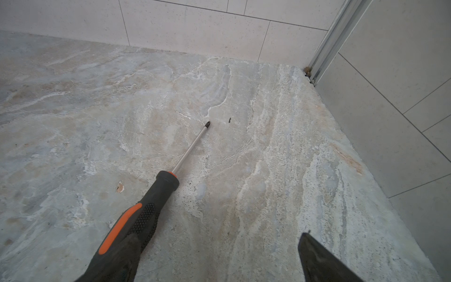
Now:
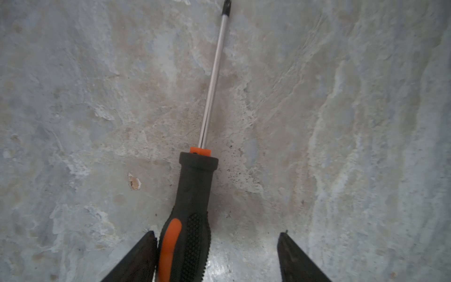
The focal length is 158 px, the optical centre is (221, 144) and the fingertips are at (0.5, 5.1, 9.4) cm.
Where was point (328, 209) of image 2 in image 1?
[246, 244]
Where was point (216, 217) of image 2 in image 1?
[164, 227]
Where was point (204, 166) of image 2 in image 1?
[170, 181]
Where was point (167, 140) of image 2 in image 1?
[153, 170]
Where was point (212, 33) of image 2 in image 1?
[197, 131]
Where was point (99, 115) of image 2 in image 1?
[121, 147]
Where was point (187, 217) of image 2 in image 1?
[147, 203]
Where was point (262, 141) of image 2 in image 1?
[209, 186]
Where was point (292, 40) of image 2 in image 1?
[235, 144]
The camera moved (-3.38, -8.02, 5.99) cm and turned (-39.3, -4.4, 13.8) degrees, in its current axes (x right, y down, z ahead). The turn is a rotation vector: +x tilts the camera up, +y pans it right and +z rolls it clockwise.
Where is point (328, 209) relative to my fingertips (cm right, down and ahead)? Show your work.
Same point in image 1: (246, 244)
Lens distortion: small
Without the rotation = (246, 244) rotated by (39.3, 4.4, -13.8) degrees = (263, 117)
Disparity in y = 117 - 209 = -92 px
Pixels from centre = 117 - 144 = -27 px
Depth = (focal length * move down - pixels from centre * move ahead) / disparity = (158 * (-8.02) - (-27) * 5.99) / (-92) = (-1267.16 - (-161.73)) / (-92) = -1105.43 / (-92) = 12.0 cm
Right of the camera: about 8.2 cm
Down from the camera: about 4.6 cm
From the fingertips = (right, down, depth) - fingertips = (8.2, 4.6, 12.0) - (0.5, 5.1, 9.4) = (7.7, -0.5, 2.6) cm
If I closed now, would that point be between the fingertips? no
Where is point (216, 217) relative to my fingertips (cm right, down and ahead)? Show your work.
Same point in image 1: (164, 227)
Lens distortion: small
Without the rotation = (164, 227) rotated by (39.3, 4.4, -13.8) degrees = (189, 120)
Disparity in y = 120 - 217 = -97 px
Pixels from centre = 120 - 144 = -24 px
Depth = (focal length * move down - pixels from centre * move ahead) / disparity = (158 * (-8.02) - (-24) * 5.99) / (-97) = (-1267.16 - (-143.76)) / (-97) = -1123.4 / (-97) = 11.6 cm
Right of the camera: about -0.4 cm
Down from the camera: about 4.9 cm
From the fingertips = (right, down, depth) - fingertips = (-0.4, 4.9, 11.6) - (0.5, 5.1, 9.4) = (-0.9, -0.2, 2.2) cm
If I closed now, would that point be between the fingertips? no
